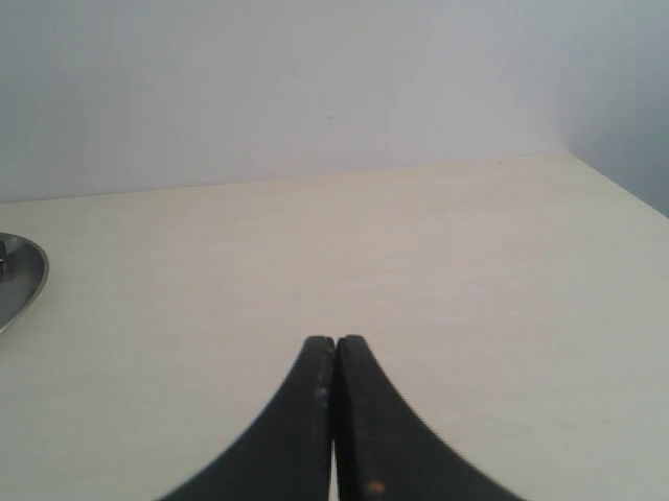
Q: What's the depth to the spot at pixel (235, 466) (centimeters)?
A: About 7 cm.
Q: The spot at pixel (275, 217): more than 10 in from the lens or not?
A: Yes
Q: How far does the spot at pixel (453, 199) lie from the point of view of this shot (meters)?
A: Roughly 0.61 m from the viewpoint.
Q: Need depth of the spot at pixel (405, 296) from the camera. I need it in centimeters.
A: The spot at pixel (405, 296) sits about 45 cm away.
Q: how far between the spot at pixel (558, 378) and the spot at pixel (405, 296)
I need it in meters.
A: It comes to 0.14 m.
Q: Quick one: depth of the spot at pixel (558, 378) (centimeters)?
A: Depth: 37 cm.
